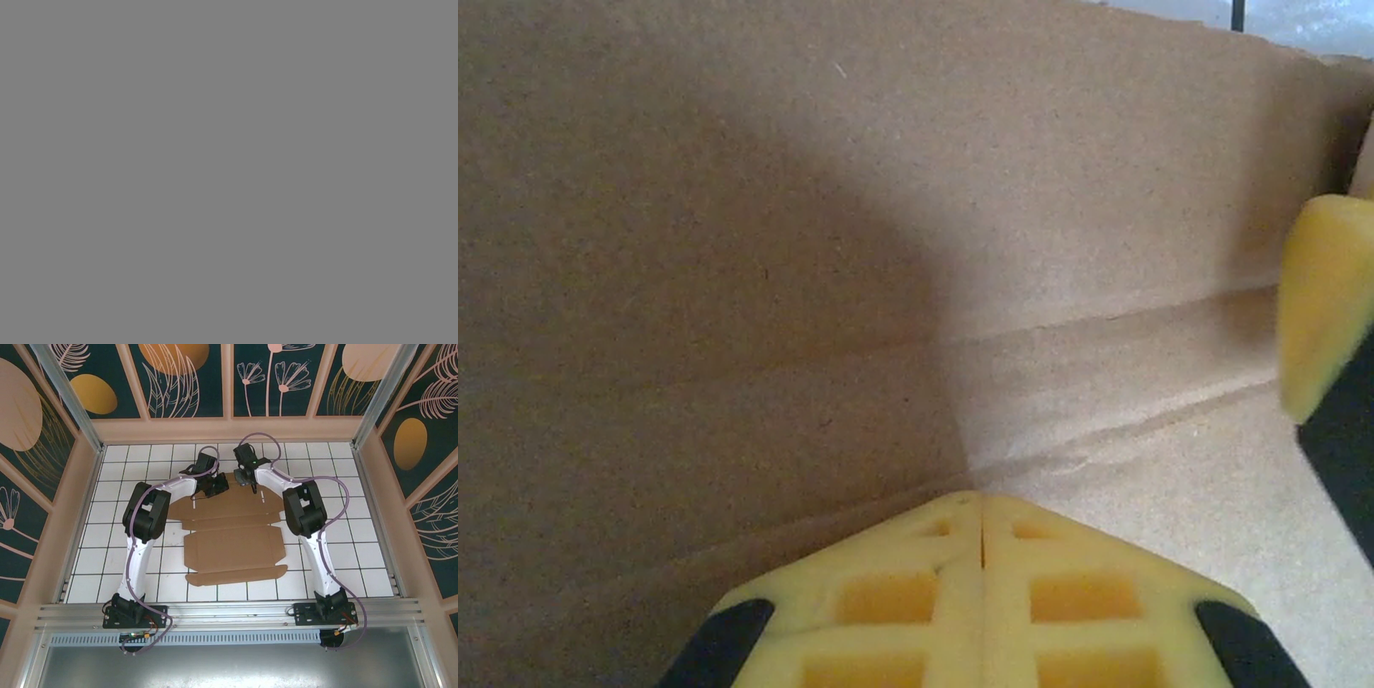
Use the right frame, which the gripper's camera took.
Question: wrist cam: the box seen at (682,212) above or below the jaws' center line, how far
Answer: 0.047 m up

Question: What's the horizontal offset of the box seen at (682,212) from the tool tip in this view?
Answer: 0.032 m left

Question: How much distance separates the camera from the box seen at (682,212)?
Answer: Approx. 0.072 m

